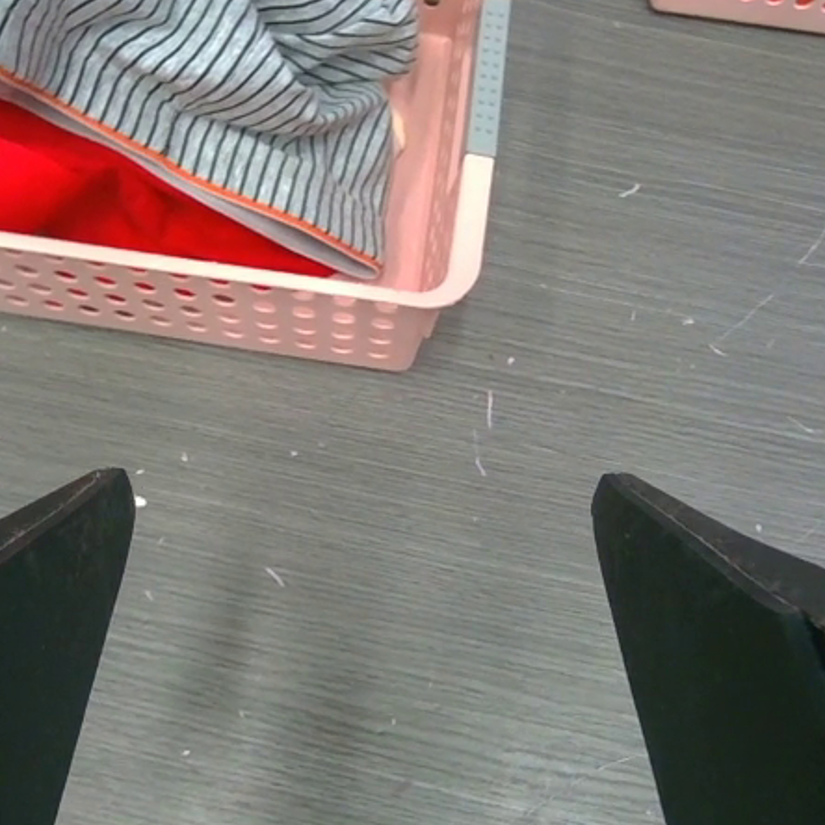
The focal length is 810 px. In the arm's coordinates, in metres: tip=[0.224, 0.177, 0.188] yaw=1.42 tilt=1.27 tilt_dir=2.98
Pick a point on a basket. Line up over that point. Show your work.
Basket: at (335, 320)
Where the gripper would land: (348, 616)
Gap right in the picture: about -0.007 m
Gap up in the picture: about 0.100 m
Picture right, in the arm's axes = (cos(yaw), sin(yaw)) = (cos(1.42), sin(1.42)) = (0.150, 0.989)
Picture up, in the arm's axes = (-sin(yaw), cos(yaw)) = (-0.989, 0.150)
Move = gap right * picture right + gap up * picture up = -0.007 * (0.150, 0.989) + 0.100 * (-0.989, 0.150) = (-0.100, 0.008) m
Goal = tip + move = (0.224, 0.177) + (-0.100, 0.008) = (0.124, 0.185) m
Length of the move = sqrt((-0.100)^2 + 0.008^2) = 0.100 m
Lined up before moving (within 0.02 m)? 0.100 >= 0.02, so no
